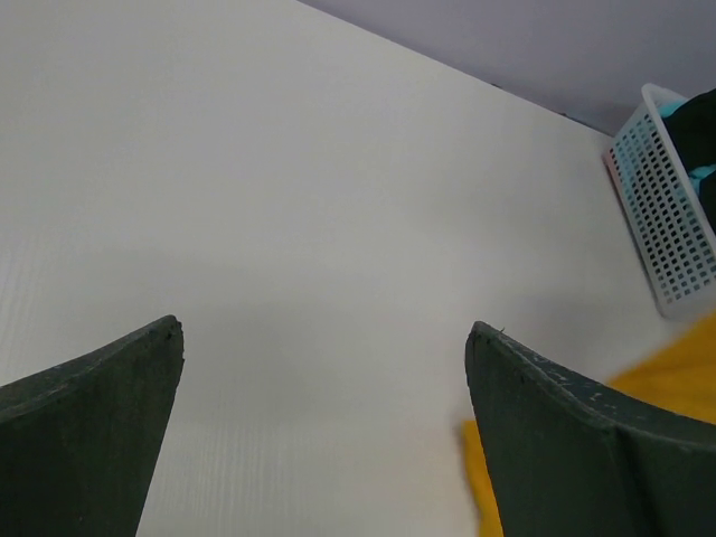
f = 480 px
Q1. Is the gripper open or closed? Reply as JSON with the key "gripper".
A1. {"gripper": "open"}

Q2. Which would the camera see as farther away: the white basket at pixel column 670, row 224 or the surface at column 570, row 500?
A2. The white basket at pixel column 670, row 224.

Q3. So which is further, the surface at column 294, row 134 or the surface at column 122, row 328?
A3. The surface at column 294, row 134.

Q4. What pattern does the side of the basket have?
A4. The side of the basket is covered with rows of small holes.

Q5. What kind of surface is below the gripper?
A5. Below the gripper is a plain, smooth, pale surface.

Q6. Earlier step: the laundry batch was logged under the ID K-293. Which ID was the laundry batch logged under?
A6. The laundry batch was logged under the ID K-293.

